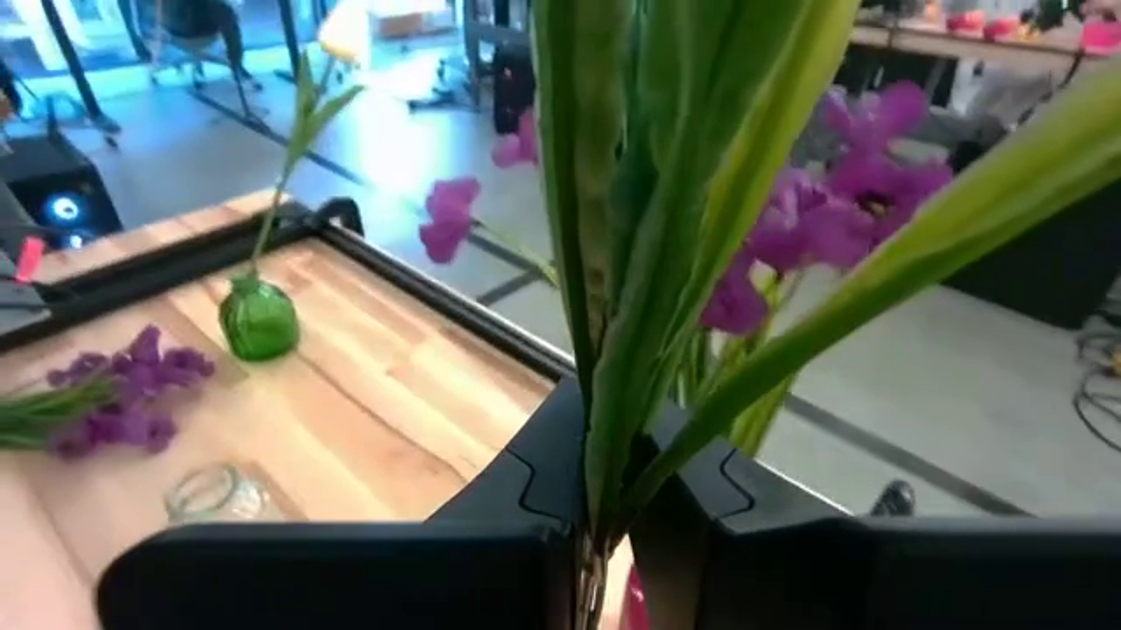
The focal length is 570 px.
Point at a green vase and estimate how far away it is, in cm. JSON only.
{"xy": [258, 321], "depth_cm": 53.0}
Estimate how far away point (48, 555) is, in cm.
37.9
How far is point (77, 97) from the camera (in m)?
3.541
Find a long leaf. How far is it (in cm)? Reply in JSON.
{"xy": [1057, 160], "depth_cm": 5.6}
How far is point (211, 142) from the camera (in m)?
3.308
